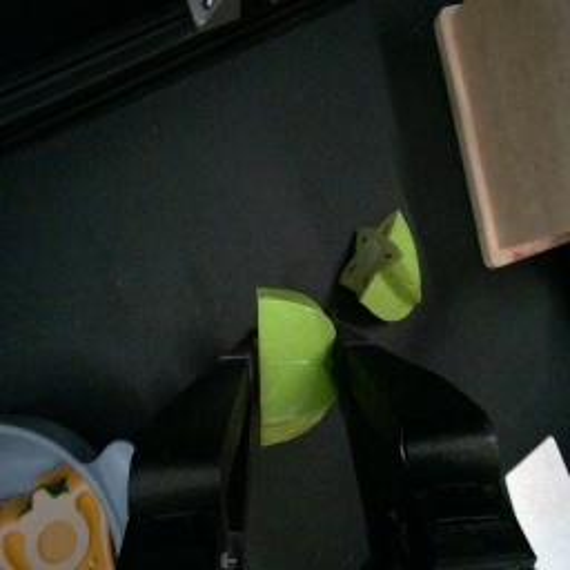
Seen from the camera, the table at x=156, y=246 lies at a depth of 9 inches.
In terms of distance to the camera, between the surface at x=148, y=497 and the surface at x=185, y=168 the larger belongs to the surface at x=185, y=168.
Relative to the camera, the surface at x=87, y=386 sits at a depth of 9 inches.
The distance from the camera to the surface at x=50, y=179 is 9 inches.
